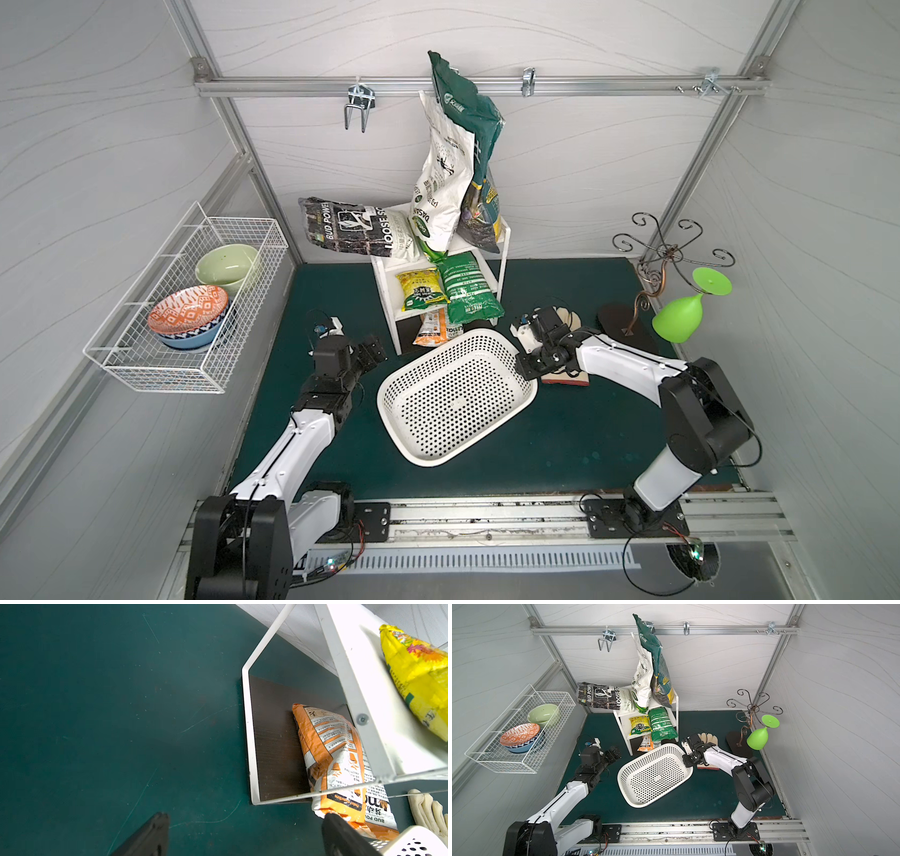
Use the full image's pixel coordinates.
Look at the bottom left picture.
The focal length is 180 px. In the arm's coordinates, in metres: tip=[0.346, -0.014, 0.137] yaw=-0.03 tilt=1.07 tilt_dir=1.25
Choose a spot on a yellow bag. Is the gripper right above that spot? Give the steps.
Yellow bag: pixel (438, 688)
Going straight down, the gripper lands at: (191, 829)
Error right in the picture ~ 0.118 m
Error up in the picture ~ 0.080 m
Picture right, in the arm's axes = (cos(yaw), sin(yaw)) = (cos(-0.03), sin(-0.03)) = (1.000, -0.030)
Picture up, in the arm's axes = (-sin(yaw), cos(yaw)) = (0.030, 1.000)
Move = error right * picture right + error up * picture up = 0.118 * (1.000, -0.030) + 0.080 * (0.030, 1.000) = (0.120, 0.076) m
Goal = tip + move = (0.346, -0.014) + (0.120, 0.076) = (0.466, 0.062) m
Distance to move = sqrt(0.120**2 + 0.076**2) = 0.142 m
Lined up (within 0.02 m)? 0.142 >= 0.02, so no
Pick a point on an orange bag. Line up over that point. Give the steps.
Orange bag: pixel (332, 755)
Going straight down, the gripper lands at: (191, 829)
Error right in the picture ~ 0.166 m
Error up in the picture ~ 0.084 m
Picture right, in the arm's axes = (cos(yaw), sin(yaw)) = (cos(-0.03), sin(-0.03)) = (1.000, -0.030)
Picture up, in the arm's axes = (-sin(yaw), cos(yaw)) = (0.030, 1.000)
Move = error right * picture right + error up * picture up = 0.166 * (1.000, -0.030) + 0.084 * (0.030, 1.000) = (0.169, 0.079) m
Goal = tip + move = (0.346, -0.014) + (0.169, 0.079) = (0.515, 0.065) m
Distance to move = sqrt(0.169**2 + 0.079**2) = 0.187 m
Lined up already (within 0.02 m)? 0.187 >= 0.02, so no
